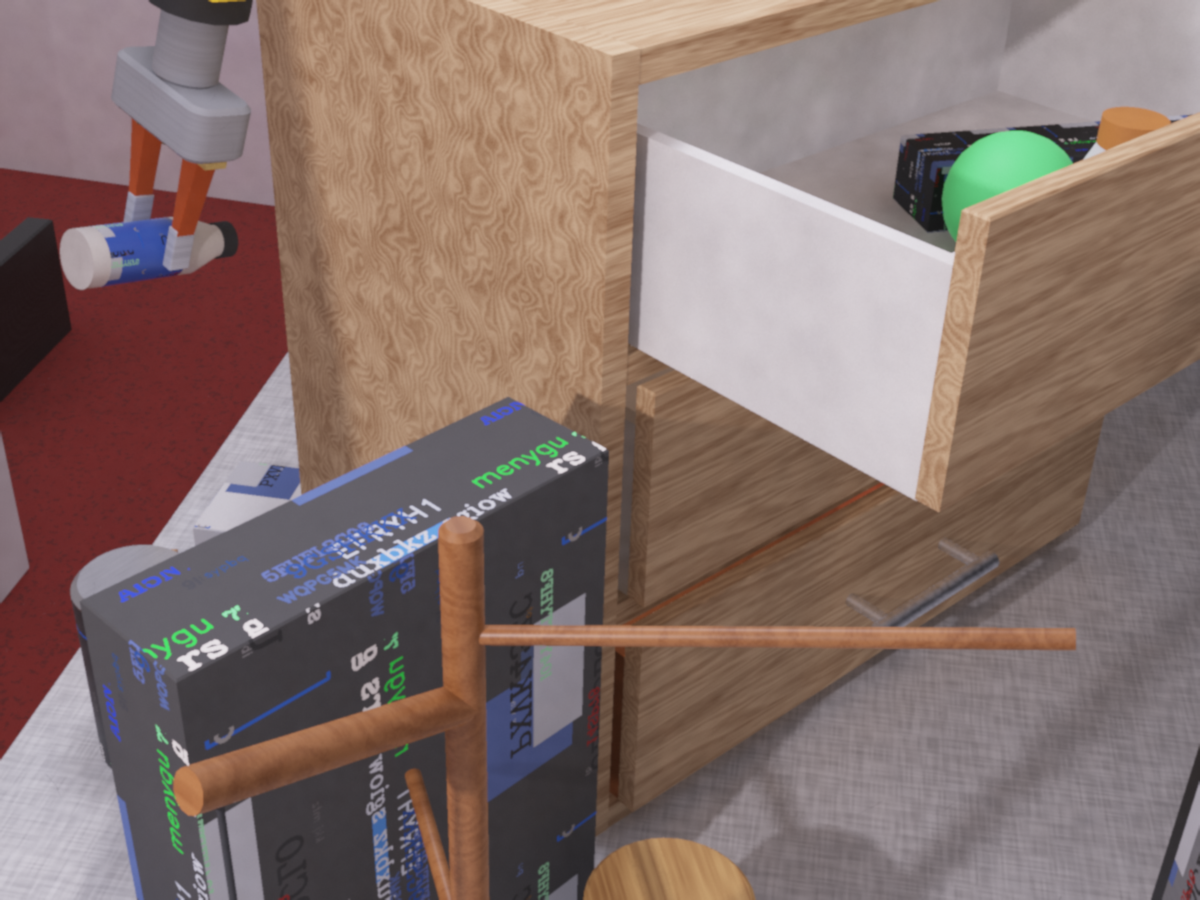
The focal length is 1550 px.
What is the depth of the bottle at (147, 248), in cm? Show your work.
Actual size ≈ 14.4 cm
Edge pixels: (61, 261), (237, 236)
Size in pixels = √((237 − 61)² + (261 − 236)²) = 178 px
Distance from the camera = focal length × actual size / size in pixels = 1550 × 14.4 / 178 = 125.4 cm
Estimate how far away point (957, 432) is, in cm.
57.8
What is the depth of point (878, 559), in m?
0.911
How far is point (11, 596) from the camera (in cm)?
242.5
